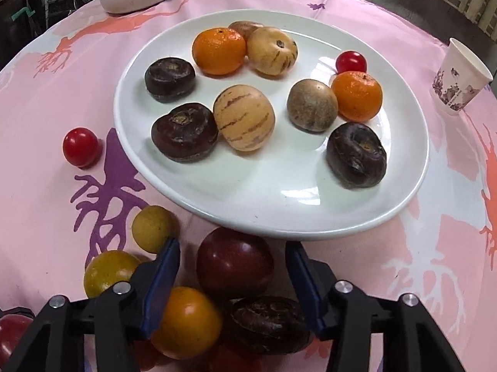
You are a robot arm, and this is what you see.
The gripper's maximum opening is 1 in. Is the glossy red apple-like fruit located at <234, 261> too wide to go between the fingers? Return a boolean.

true

Toward the small matte tan fruit located at <244, 117>: must the red tomato located at <81, 148> shift left or right in the frame?

right

what move in the camera's directions, left/right, up/down and forward/back, gets the white plate located at <279, 191> to where the glossy red apple-like fruit located at <234, 261> is? No need to be exact.

1 in left; 1 in down; 2 in back

